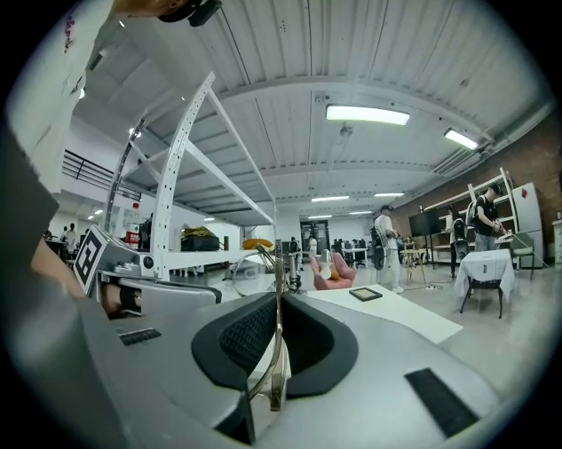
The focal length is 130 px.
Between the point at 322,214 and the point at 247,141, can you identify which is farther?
the point at 322,214

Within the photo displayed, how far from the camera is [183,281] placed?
269.1 cm

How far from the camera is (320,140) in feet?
7.14

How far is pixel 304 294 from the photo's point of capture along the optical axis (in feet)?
2.16

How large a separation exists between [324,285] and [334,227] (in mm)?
3434

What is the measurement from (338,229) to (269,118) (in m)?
4.32

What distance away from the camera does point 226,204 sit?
115.0 centimetres

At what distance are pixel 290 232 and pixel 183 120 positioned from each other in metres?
4.47

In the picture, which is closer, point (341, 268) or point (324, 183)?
point (341, 268)

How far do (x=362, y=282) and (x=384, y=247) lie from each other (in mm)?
1152

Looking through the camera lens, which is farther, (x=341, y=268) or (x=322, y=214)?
(x=322, y=214)

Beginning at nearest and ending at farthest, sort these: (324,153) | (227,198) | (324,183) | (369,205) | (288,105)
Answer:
(227,198) < (288,105) < (324,153) < (324,183) < (369,205)

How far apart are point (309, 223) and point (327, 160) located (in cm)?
249.7

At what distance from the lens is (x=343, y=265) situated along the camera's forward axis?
2146 millimetres

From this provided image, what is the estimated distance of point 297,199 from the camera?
15.259 feet

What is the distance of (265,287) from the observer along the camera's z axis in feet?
4.68

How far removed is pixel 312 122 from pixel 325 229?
144.60 inches

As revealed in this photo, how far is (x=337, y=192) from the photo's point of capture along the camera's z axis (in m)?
4.55

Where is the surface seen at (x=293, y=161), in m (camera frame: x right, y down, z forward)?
(0.277, -1.405, 2.827)

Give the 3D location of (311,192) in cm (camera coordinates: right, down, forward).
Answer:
(103.4, -111.3, 445.1)

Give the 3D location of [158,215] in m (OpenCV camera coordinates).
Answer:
(-0.351, -0.027, 0.305)

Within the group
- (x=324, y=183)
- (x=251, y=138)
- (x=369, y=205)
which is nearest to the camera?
(x=251, y=138)

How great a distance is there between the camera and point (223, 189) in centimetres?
84.5
